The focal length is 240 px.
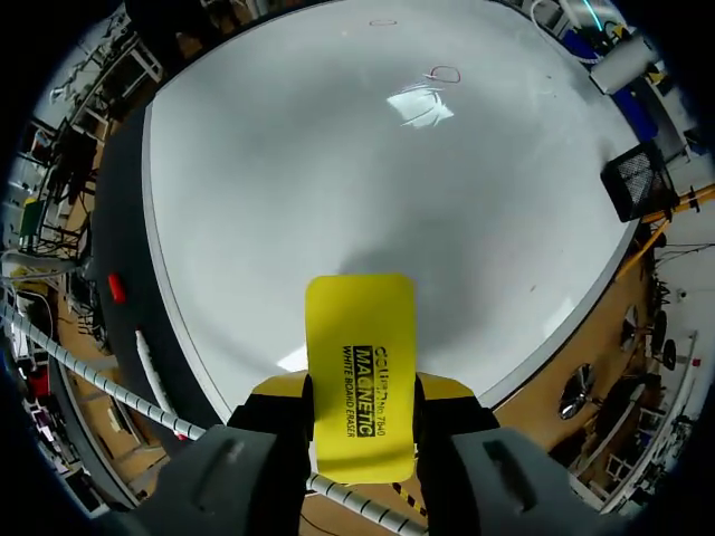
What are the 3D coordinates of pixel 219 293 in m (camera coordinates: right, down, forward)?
(-0.111, 0.015, 0.157)

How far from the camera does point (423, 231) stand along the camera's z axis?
0.157 m

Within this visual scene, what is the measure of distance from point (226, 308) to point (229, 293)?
0.49 inches

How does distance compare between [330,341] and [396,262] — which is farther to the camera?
[396,262]

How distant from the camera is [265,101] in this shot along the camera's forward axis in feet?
0.560

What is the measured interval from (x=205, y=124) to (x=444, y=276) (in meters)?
0.278

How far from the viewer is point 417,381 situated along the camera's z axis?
0.093 m

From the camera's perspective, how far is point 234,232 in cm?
16.0

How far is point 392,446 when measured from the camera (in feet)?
0.269

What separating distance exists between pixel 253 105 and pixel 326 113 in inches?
3.30

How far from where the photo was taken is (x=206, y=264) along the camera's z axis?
15.9cm

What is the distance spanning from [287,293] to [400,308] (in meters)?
0.090

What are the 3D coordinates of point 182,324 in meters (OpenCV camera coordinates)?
(-0.156, 0.044, 0.156)

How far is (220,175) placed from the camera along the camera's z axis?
0.165 meters

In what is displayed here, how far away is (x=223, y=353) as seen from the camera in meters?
0.153

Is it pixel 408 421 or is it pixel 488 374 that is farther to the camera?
pixel 488 374

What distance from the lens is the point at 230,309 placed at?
15.6 centimetres

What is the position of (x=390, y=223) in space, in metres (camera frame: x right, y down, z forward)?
(0.018, -0.034, 0.158)

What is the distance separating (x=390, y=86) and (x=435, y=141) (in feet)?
0.248

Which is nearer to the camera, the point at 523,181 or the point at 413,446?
the point at 413,446

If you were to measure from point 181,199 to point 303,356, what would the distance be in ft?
0.599
